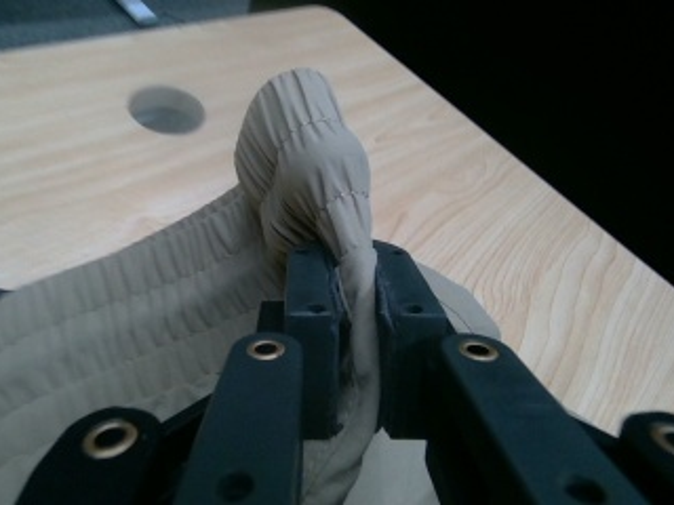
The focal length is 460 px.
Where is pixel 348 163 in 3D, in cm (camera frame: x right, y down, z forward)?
(0.3, -2.2, 11.2)

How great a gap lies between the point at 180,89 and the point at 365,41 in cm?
22.0

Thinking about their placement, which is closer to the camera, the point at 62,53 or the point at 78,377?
the point at 78,377

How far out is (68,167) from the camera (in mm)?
243

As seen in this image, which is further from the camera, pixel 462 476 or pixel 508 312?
pixel 508 312

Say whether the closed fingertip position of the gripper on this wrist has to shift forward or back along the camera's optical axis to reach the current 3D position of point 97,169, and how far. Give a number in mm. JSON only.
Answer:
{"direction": "forward", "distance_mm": 136}

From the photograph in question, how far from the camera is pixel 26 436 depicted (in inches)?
6.34

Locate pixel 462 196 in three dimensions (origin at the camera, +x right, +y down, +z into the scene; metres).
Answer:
(0.095, -0.043, 0.360)

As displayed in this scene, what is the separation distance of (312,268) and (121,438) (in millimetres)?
50

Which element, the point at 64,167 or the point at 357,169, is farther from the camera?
the point at 64,167

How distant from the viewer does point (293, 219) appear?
4.85 inches

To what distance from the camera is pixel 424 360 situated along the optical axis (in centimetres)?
8.1

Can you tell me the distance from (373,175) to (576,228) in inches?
7.12

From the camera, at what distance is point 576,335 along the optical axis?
313 millimetres

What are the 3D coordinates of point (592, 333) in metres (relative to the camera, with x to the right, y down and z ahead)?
(0.171, 0.054, 0.320)

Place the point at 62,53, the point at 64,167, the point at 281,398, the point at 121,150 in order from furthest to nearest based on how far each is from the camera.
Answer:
1. the point at 62,53
2. the point at 121,150
3. the point at 64,167
4. the point at 281,398

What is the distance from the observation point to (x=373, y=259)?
0.10 meters

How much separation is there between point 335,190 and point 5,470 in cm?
15.8

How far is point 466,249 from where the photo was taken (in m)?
0.33

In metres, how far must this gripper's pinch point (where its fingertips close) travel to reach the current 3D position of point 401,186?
0.24

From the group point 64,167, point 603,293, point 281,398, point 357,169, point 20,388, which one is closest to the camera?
point 281,398

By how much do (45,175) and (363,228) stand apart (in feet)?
0.69

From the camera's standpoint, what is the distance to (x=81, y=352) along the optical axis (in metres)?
0.18

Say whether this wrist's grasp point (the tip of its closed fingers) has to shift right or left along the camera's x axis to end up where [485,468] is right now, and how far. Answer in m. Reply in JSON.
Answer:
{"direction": "right", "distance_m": 0.018}

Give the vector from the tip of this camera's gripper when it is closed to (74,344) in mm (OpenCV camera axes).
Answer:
(-106, 30, 63)

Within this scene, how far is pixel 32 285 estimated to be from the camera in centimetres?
18.3

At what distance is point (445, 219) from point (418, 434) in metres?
0.27
